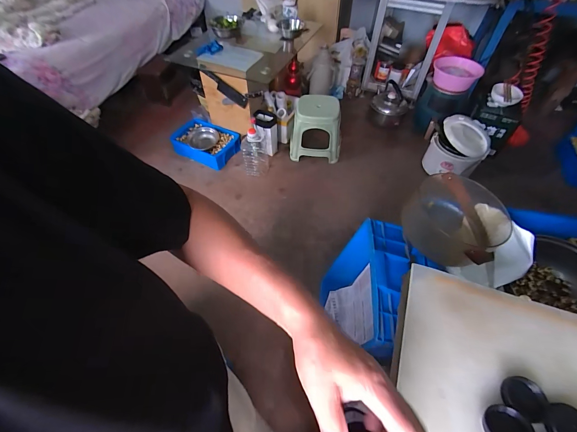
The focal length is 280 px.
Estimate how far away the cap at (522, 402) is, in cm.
32.3
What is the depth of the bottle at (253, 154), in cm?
161.7
